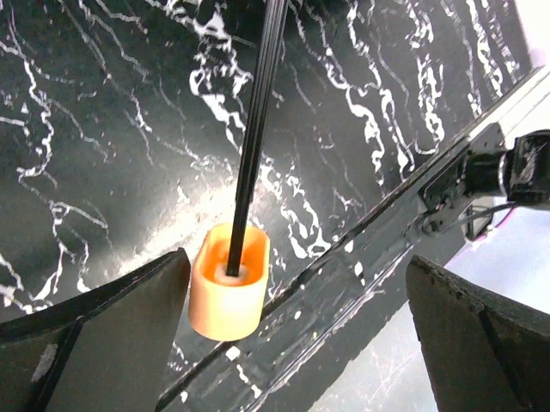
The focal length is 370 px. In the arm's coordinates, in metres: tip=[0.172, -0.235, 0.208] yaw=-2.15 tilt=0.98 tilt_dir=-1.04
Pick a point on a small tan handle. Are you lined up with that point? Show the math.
Small tan handle: pixel (227, 298)
Going straight down, the gripper lands at: (169, 222)
Offset right in the image ≈ -0.035 m, ignoring height (the point only appears right of the landing spot because of the viewpoint)
Offset up in the image ≈ -0.009 m
Image right, in the arm's axes = (cos(yaw), sin(yaw)) = (cos(-2.15), sin(-2.15)) = (-0.547, -0.837)
Image up, in the arm's axes = (-sin(yaw), cos(yaw)) = (0.837, -0.547)
Move = offset right * image right + offset up * image up = -0.035 * (-0.547, -0.837) + (-0.009) * (0.837, -0.547) = (0.012, 0.034) m
Goal = tip + move = (0.172, -0.235) + (0.012, 0.034) = (0.184, -0.201) m
Distance to move = sqrt(0.012^2 + 0.034^2) = 0.036 m
Lined up (within 0.02 m)? 0.036 >= 0.02, so no
